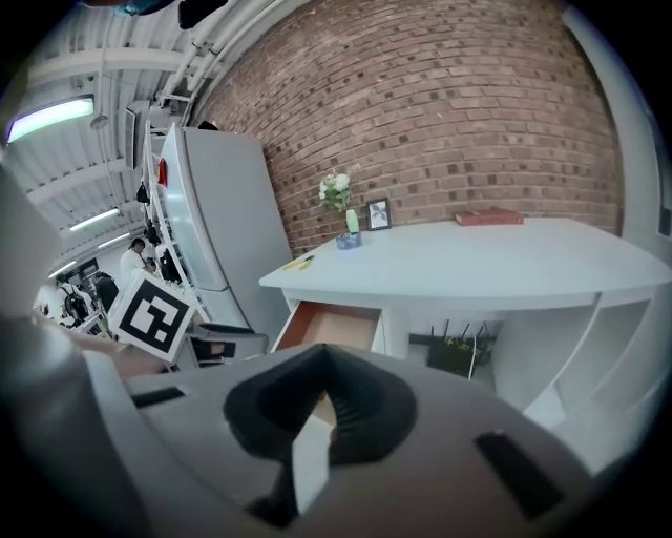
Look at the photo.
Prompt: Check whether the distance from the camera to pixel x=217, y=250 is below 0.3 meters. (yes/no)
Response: No.

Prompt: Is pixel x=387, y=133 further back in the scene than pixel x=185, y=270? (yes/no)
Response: No.

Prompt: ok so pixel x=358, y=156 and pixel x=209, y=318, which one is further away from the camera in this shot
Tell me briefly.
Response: Pixel x=209, y=318 is deeper.

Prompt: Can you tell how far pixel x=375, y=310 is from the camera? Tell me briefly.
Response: 0.443 meters, roughly.

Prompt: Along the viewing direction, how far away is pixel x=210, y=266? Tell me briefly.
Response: That's 0.592 meters.

